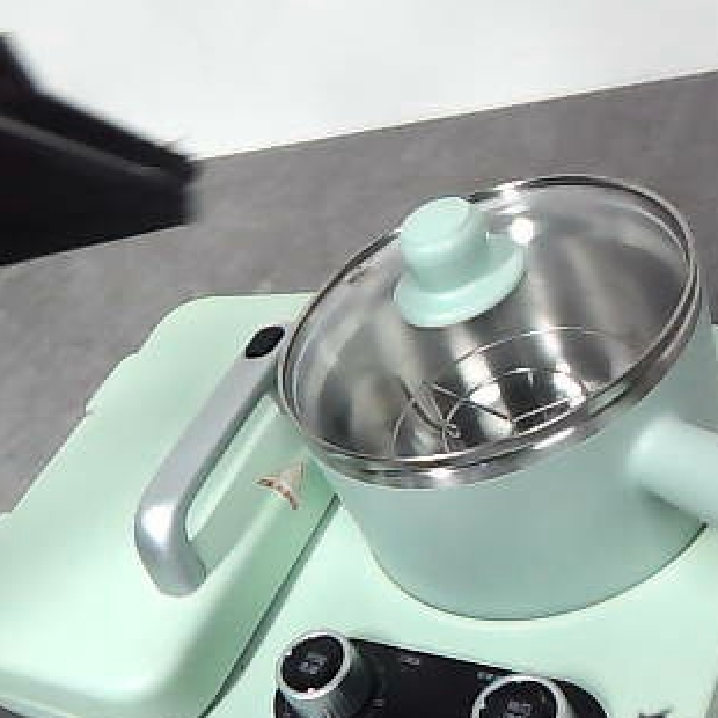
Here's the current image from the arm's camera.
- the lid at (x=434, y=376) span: 15 centimeters
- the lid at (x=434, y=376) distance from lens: 40 centimeters
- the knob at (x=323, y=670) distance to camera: 40 centimeters
